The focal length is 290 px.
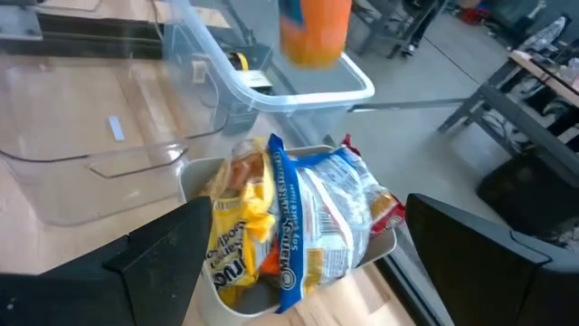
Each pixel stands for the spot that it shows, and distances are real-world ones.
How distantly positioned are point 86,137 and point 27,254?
0.439ft

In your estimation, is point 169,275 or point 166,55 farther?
point 166,55

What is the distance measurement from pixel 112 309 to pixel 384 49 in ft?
12.91

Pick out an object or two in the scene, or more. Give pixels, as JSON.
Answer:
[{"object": "jar", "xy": [315, 33]}]

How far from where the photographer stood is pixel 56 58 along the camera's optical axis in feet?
1.23

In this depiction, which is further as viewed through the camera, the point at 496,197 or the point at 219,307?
the point at 496,197

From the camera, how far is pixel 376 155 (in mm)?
2072

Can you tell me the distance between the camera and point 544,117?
2.80 m

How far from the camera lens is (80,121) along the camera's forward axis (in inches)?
13.03

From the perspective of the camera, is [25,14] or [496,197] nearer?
[25,14]

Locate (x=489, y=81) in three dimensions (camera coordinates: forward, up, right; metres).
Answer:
(2.382, 0.648, 1.651)

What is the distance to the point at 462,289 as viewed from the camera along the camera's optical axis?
78 millimetres

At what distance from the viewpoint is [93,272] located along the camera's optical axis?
5.7cm

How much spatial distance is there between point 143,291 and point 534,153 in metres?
2.57

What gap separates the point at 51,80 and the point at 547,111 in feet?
12.09

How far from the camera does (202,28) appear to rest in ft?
0.89

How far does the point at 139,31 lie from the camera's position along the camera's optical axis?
1.463 feet

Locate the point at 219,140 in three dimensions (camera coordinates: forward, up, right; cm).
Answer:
(27.7, 1.8, -6.4)
